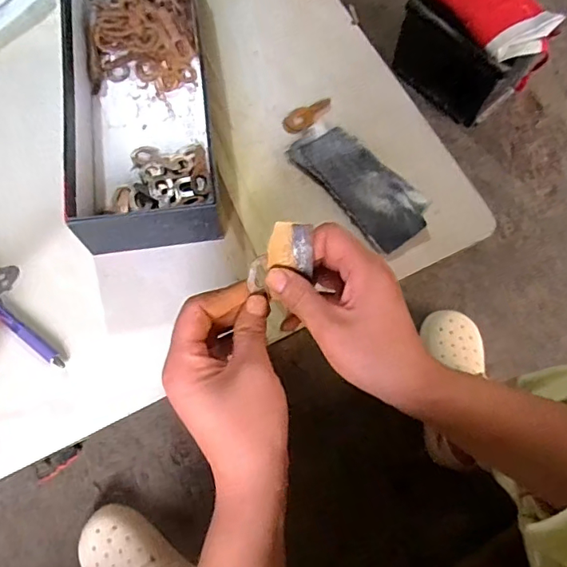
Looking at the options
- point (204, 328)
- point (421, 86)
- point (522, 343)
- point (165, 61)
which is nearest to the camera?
point (204, 328)

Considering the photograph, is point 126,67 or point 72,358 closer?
point 72,358

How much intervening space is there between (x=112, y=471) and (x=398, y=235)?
2.015ft

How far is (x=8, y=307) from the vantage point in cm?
42.7

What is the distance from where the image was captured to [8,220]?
458 mm

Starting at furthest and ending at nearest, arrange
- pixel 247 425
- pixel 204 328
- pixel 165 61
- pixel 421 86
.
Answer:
pixel 421 86 → pixel 165 61 → pixel 204 328 → pixel 247 425

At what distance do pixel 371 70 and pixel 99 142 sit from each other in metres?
0.287

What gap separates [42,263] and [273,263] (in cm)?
23.5

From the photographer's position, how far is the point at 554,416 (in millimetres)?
304

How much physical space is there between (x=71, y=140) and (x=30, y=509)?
61.9cm

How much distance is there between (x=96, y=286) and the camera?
44.2 centimetres

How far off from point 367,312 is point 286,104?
29.2 centimetres

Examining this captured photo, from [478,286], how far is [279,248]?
2.262ft

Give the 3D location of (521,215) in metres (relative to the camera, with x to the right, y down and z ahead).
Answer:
(0.456, -0.131, 0.958)

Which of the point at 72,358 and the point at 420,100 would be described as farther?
the point at 420,100

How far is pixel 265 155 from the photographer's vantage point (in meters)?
0.487

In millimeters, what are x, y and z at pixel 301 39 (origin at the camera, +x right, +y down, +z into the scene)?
(19, -264, 542)

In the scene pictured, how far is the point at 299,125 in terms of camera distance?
502 millimetres

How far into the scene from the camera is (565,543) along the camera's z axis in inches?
11.65

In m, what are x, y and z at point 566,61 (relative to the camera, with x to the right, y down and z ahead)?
(0.622, -0.488, 1.100)

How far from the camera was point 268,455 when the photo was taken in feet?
0.922

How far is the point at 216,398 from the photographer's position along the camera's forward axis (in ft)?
0.941

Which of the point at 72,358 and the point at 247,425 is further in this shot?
the point at 72,358
